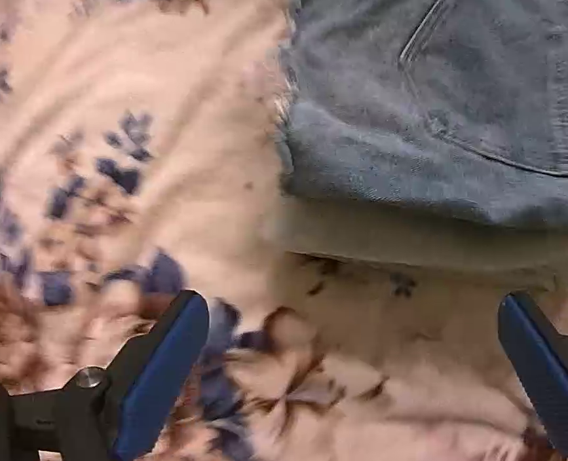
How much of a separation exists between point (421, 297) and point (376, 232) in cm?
10.2

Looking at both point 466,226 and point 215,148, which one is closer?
point 466,226

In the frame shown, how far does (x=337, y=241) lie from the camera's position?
26.2cm

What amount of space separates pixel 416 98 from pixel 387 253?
4.04 inches

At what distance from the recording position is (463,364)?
0.30 meters

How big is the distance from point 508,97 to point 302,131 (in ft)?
0.47

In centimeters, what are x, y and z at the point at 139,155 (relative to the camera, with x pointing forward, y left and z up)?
(35.7, 13.6, 6.6)

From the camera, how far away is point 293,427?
301 mm

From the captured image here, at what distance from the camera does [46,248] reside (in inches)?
13.45

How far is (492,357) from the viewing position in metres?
0.30

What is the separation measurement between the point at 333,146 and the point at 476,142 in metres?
0.09

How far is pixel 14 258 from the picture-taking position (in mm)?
342

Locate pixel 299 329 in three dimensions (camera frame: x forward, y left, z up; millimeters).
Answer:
(318, -11, -79)

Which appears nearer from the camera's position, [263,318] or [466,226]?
[466,226]

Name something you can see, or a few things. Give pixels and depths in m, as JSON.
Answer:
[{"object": "floral bedspread", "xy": [139, 103], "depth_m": 0.368}, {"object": "folded pale garment", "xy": [427, 247], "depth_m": 0.252}, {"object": "folded light blue denim pants", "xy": [466, 103], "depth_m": 0.238}]

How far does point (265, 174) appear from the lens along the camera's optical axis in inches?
13.64

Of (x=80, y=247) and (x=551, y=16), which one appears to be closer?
(x=551, y=16)

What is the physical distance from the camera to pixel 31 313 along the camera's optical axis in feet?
1.08
